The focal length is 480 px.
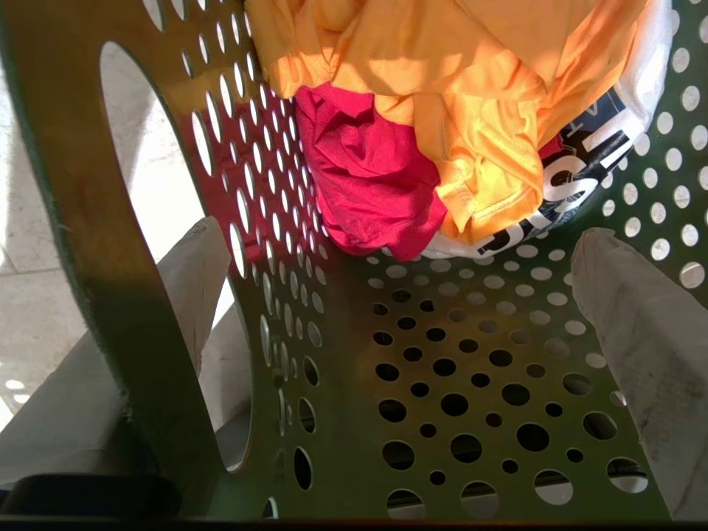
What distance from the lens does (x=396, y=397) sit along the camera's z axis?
26.1cm

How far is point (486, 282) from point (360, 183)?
0.393ft

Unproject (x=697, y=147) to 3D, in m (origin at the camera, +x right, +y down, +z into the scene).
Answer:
(0.177, -0.061, 0.243)

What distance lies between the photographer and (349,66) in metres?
0.267

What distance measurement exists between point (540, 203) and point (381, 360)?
0.147 meters

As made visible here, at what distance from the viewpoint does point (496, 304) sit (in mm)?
315

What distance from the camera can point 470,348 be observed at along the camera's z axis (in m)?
0.291

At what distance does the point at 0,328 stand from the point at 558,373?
546 millimetres

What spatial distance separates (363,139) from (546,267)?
17.2 cm

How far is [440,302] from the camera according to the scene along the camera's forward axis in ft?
1.052

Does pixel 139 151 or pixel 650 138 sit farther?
pixel 139 151

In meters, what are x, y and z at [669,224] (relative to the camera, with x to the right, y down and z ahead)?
(0.178, -0.023, 0.266)

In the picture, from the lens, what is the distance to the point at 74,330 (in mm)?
515

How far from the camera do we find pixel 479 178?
0.303m

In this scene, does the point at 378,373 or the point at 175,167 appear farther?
the point at 175,167

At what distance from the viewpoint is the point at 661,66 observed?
0.878ft

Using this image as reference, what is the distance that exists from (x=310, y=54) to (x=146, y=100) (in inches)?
7.98

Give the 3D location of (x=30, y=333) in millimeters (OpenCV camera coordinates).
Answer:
(-349, 74, 510)

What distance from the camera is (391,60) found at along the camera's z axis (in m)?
0.262

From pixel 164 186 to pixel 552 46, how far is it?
0.346 m

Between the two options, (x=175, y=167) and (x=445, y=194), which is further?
(x=175, y=167)
